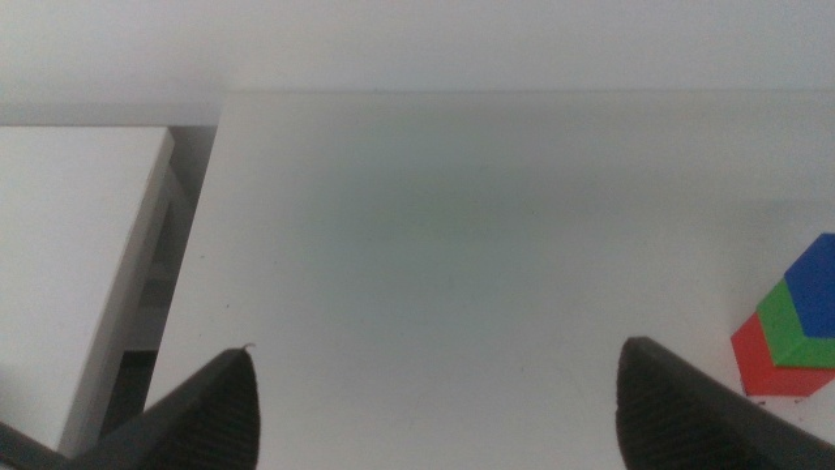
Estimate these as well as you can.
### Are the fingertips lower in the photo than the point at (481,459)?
No.

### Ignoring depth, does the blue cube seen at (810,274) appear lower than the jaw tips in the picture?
No.

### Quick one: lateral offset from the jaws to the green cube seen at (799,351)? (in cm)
right by 26.6

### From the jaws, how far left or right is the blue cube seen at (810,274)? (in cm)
right by 25.9

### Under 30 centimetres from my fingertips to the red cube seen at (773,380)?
No.

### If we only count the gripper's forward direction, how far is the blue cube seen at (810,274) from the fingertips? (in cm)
26.0

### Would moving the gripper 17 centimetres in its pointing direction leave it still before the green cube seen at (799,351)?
Yes.

